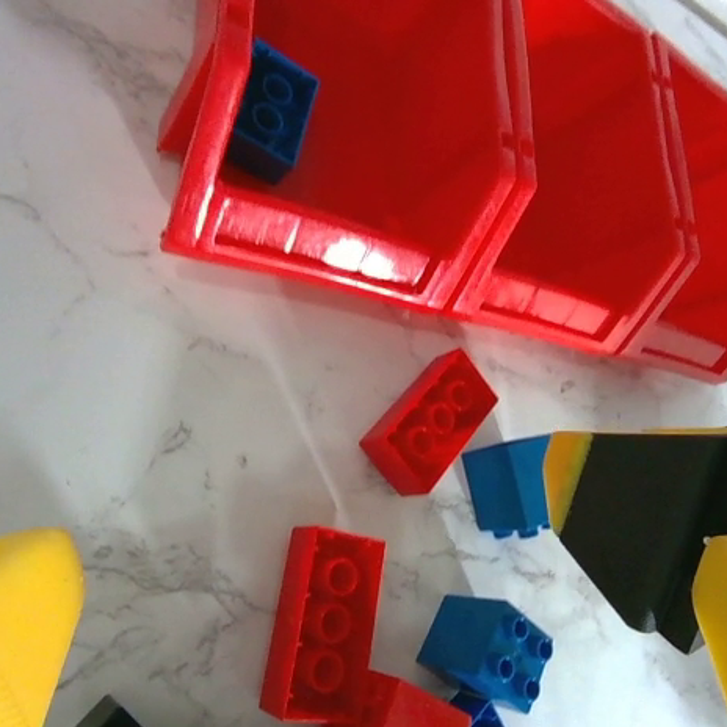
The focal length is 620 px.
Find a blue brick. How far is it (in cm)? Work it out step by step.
Pixel: (503, 473)
Edges: (506, 444), (506, 536)
Size in the image = 536 - 444 = 92 px
Actual size: about 4.3 cm
Distance from the camera = focal length * actual size / size in the image = 620 * 4.3 / 92 = 29.0 cm
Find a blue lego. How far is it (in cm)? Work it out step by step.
Pixel: (483, 646)
Edges: (433, 624), (542, 668)
Size in the image = sqrt((542 - 433)^2 + (668 - 624)^2) = 118 px
Actual size: about 4.7 cm
Distance from the camera = focal length * actual size / size in the image = 620 * 4.7 / 118 = 24.7 cm
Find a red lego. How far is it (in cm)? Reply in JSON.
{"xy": [434, 419], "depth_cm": 27.3}
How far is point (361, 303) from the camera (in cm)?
28.3
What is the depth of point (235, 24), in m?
0.18
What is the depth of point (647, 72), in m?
0.33
